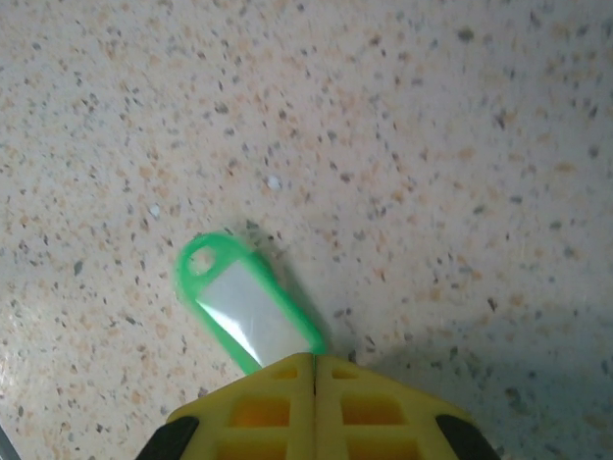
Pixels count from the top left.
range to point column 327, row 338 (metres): 0.10
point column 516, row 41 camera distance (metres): 0.09
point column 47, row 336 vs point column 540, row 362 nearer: point column 540, row 362
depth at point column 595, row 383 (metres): 0.08
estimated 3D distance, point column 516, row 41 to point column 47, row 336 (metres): 0.17
